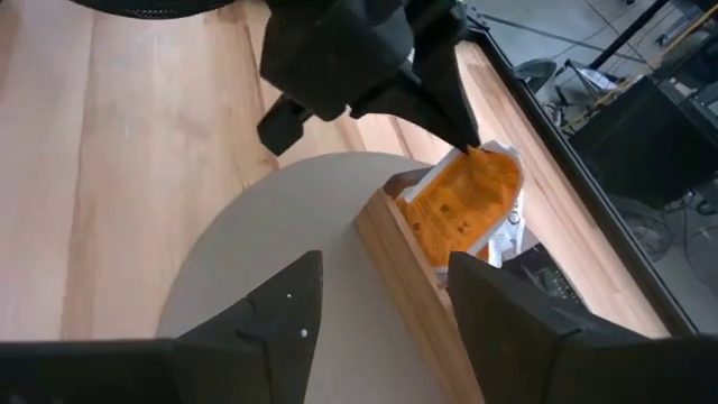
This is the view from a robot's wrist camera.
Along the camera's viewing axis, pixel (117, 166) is 25 cm out.
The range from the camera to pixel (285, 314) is 7 cm.
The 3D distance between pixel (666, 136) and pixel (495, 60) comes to 183 cm.
